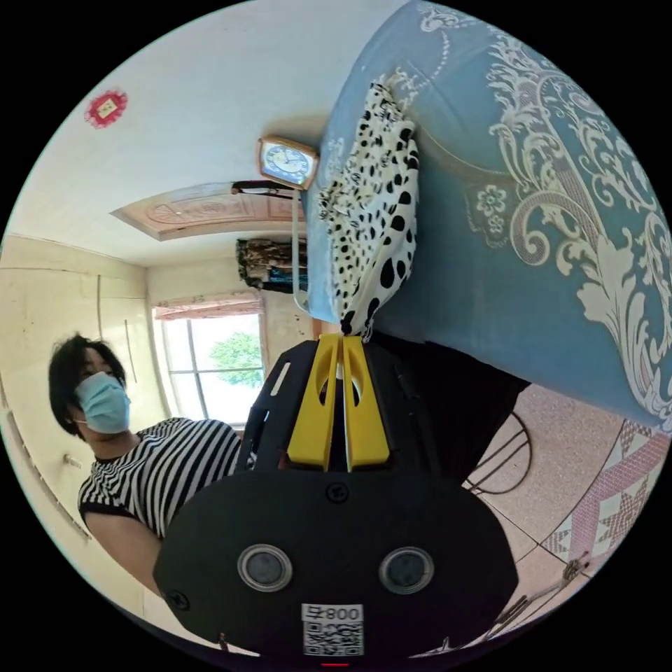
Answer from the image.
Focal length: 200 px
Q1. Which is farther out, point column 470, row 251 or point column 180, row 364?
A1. point column 180, row 364

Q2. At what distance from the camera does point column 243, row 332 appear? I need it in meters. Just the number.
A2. 3.65

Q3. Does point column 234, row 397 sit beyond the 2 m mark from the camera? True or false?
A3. True.

